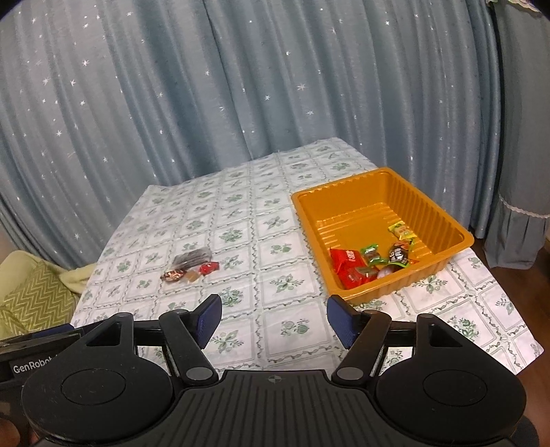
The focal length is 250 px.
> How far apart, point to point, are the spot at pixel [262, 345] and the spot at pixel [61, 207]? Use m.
They're about 1.250m apart.
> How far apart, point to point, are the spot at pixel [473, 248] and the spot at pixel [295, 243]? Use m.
They're about 1.332m apart.
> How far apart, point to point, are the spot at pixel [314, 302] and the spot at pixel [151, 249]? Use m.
They're about 0.442m apart.
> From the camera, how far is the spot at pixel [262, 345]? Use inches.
It's roughly 12.8in from the lens.
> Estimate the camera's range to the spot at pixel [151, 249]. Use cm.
60.0cm from the camera.
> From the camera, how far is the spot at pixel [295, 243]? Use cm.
47.9cm.
